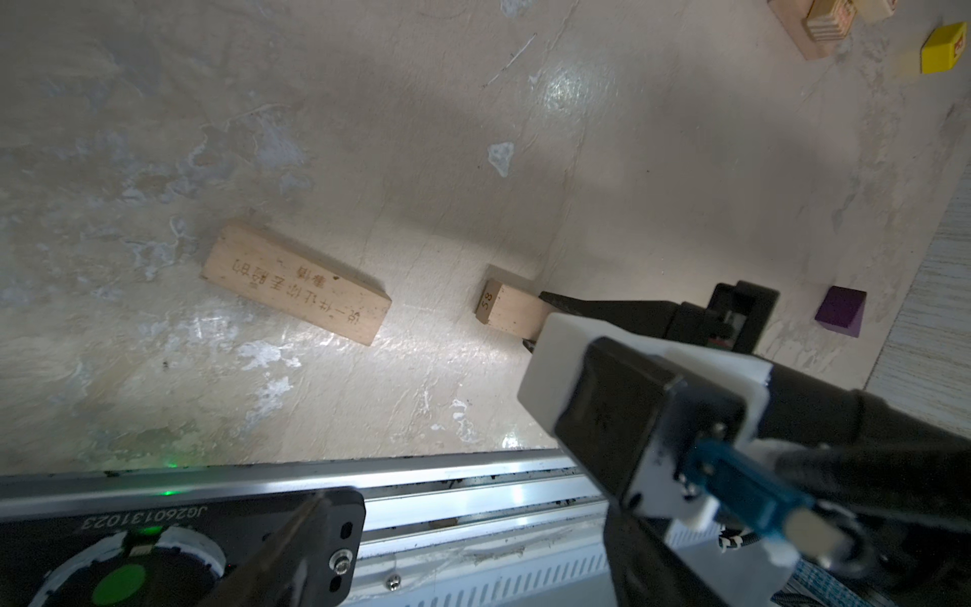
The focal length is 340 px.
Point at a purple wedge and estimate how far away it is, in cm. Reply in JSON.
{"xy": [841, 310], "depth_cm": 38.5}
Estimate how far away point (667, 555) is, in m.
0.073
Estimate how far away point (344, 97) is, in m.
0.152
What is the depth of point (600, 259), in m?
0.238
